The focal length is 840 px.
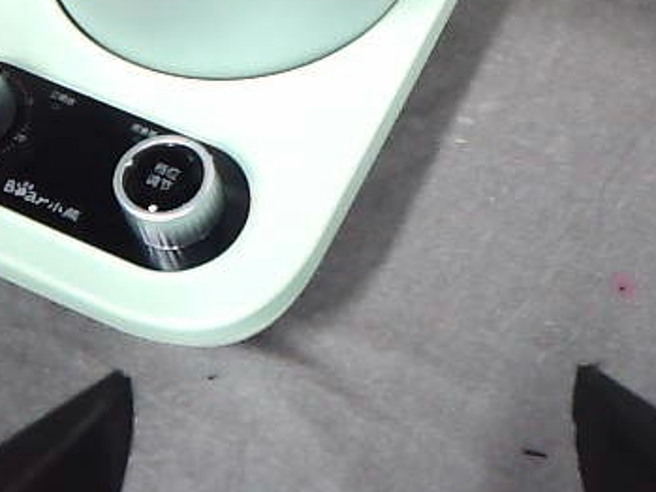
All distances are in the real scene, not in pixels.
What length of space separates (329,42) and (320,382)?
0.421 feet

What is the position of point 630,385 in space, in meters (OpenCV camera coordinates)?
(0.113, 0.052, 0.319)

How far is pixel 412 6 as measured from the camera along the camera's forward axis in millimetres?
330

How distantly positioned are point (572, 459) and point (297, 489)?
99mm

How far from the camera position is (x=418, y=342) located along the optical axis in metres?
0.33

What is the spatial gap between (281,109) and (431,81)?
100 millimetres

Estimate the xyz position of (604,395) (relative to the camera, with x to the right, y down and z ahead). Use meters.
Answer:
(0.035, 0.019, 0.109)

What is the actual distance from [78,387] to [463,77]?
211 millimetres

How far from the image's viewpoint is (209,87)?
31.5cm

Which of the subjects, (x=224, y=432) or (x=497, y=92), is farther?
(x=497, y=92)

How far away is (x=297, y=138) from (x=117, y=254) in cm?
7.5

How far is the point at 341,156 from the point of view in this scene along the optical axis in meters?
0.30

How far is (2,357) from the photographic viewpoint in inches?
12.96

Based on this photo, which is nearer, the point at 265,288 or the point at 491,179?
the point at 265,288

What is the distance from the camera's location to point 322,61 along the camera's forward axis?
31.9cm

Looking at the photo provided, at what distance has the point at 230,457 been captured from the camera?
0.31 metres

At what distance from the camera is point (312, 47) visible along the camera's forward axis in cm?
31.2

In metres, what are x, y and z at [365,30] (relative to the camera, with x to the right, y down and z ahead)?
(0.015, -0.084, 0.325)

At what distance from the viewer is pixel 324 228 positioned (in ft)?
0.95

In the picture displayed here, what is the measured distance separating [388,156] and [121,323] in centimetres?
14.0

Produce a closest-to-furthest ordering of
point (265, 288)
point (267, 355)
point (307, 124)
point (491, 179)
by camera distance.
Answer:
point (265, 288)
point (307, 124)
point (267, 355)
point (491, 179)

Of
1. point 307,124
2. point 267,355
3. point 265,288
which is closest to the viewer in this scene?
point 265,288

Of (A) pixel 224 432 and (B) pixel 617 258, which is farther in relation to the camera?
(B) pixel 617 258
